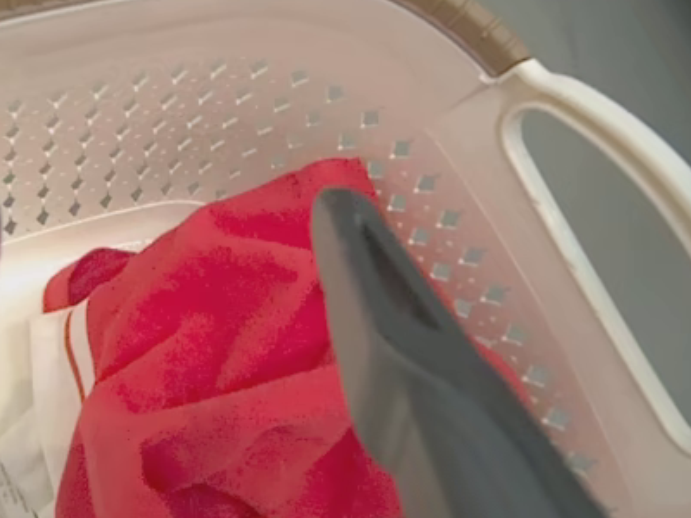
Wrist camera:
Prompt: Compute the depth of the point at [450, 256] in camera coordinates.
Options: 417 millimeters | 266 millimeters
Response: 266 millimeters

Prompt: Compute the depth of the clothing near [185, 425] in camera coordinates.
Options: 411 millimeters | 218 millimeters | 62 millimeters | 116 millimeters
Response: 218 millimeters

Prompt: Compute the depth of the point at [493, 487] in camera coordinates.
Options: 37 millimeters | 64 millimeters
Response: 64 millimeters

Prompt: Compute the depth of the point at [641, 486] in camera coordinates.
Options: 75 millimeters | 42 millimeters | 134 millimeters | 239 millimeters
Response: 239 millimeters

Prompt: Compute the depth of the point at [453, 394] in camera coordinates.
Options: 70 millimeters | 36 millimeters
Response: 70 millimeters

